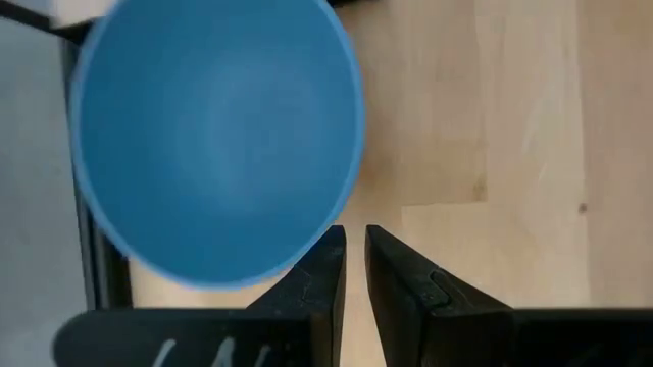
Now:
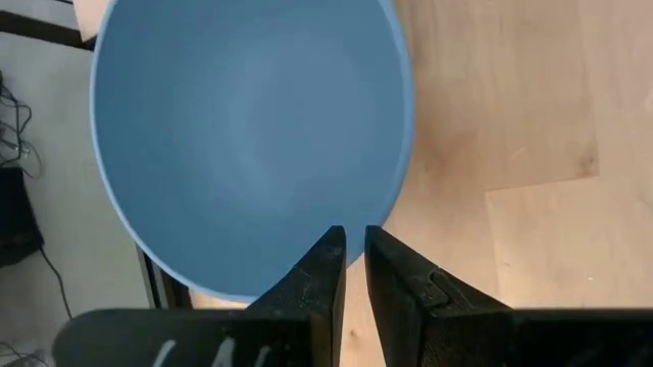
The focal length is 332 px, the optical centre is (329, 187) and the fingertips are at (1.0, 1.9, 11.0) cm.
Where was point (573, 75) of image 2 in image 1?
[474, 120]
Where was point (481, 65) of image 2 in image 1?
[407, 104]
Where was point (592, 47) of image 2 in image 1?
[488, 100]
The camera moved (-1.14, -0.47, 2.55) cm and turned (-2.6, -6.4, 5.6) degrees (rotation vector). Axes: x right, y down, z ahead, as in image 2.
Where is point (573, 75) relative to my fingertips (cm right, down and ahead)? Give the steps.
In image 1: (474, 120)
Lens distortion: small
With the camera's turn undone = (474, 120) rotated by (2.6, 6.4, -5.6) degrees = (514, 83)
Parallax in x = 514 - 573 = -59 px
Pixels from centre = 514 - 329 = 185 px
Depth = (focal length * move right - pixels from centre * move ahead) / parallax = (332 * (-1.14) - 185 * 2.55) / (-59) = (-378.48 - 471.75) / (-59) = -850.23 / (-59) = 14.4 cm
Right of the camera ≈ 10.8 cm
Down from the camera ≈ -4.9 cm
From the fingertips = (right, down, depth) - fingertips = (10.8, -4.9, 14.4) - (1.0, 1.9, 11.0) = (9.8, -6.8, 3.4) cm
If I closed now, would that point be between the fingertips? no
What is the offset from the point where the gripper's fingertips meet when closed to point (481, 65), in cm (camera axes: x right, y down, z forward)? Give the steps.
In image 1: (407, 104)
Lens distortion: small
With the camera's turn undone = (407, 104) rotated by (2.6, 6.4, -5.6) degrees = (439, 75)
Parallax in x = 439 - 481 = -42 px
Pixels from centre = 439 - 329 = 110 px
Depth = (focal length * move right - pixels from centre * move ahead) / parallax = (332 * (-1.14) - 110 * 2.55) / (-42) = (-378.48 - 280.5) / (-42) = -658.98 / (-42) = 15.7 cm
Right of the camera = (x - centre x) * depth / focal length = (481 - 329) * 15.7 / 332 = 7.2 cm
Down from the camera = (y - centre y) * depth / focal length = (65 - 187) * 15.7 / 332 = -5.8 cm
From the fingertips = (right, down, depth) - fingertips = (7.2, -5.8, 15.7) - (1.0, 1.9, 11.0) = (6.2, -7.7, 4.7) cm
If I closed now, would that point be between the fingertips? no
